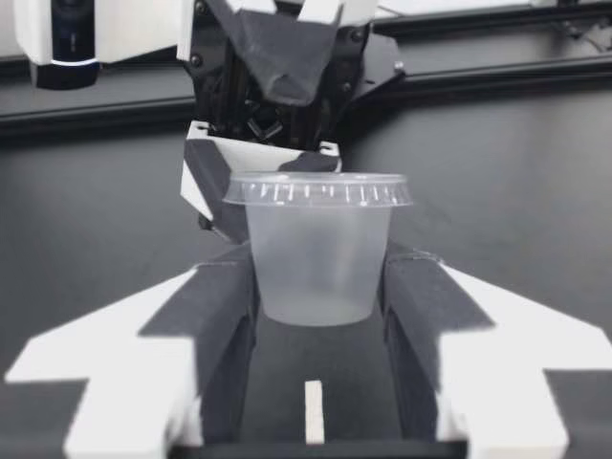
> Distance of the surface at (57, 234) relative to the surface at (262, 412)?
Approximately 0.243 m
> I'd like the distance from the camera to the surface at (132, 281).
Approximately 0.413 m
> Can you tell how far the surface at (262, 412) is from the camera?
Approximately 0.319 m
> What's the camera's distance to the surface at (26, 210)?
Approximately 0.497 m
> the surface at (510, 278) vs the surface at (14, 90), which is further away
The surface at (14, 90)
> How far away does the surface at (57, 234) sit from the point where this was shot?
Approximately 0.465 m
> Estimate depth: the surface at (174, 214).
Approximately 0.470 m
